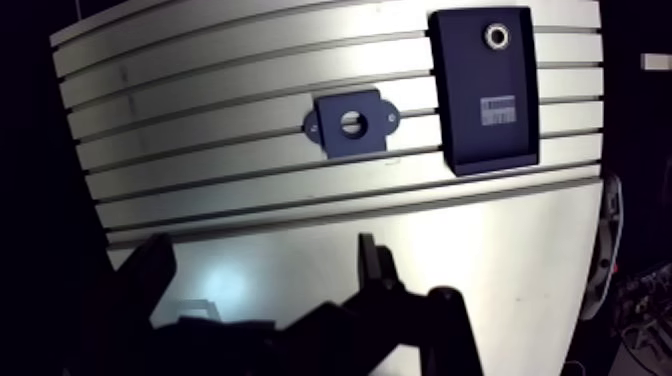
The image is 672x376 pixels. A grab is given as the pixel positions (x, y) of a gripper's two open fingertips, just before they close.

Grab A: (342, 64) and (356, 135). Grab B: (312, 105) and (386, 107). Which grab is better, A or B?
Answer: B

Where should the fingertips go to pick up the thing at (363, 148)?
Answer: [[339, 87], [349, 157]]

